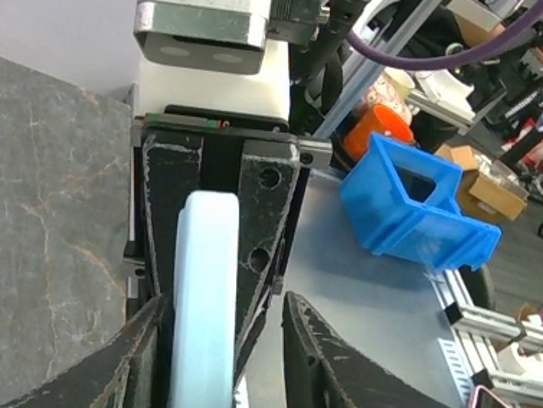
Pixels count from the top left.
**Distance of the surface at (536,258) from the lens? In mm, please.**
Looks like 3318 millimetres.

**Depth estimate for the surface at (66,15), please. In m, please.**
0.722 metres.

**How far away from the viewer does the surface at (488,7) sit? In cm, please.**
I'd estimate 100.9 centimetres.

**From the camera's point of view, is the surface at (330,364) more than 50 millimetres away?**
Yes.

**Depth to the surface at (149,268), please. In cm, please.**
Maybe 21.9 centimetres.

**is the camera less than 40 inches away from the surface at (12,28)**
Yes.

